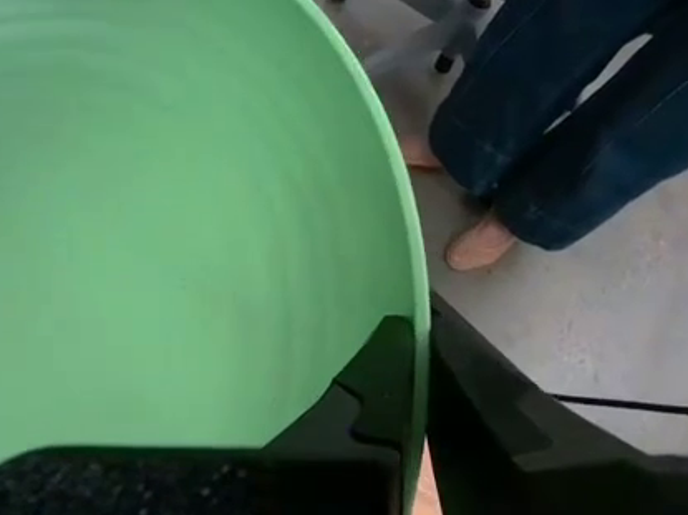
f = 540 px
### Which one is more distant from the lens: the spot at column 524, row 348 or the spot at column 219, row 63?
My answer is the spot at column 524, row 348.

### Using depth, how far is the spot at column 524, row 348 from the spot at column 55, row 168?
About 96 cm, straight-line.

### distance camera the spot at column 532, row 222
88 cm, roughly.

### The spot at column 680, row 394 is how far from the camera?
The depth is 104 cm.

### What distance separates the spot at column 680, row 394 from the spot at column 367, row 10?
approx 105 cm

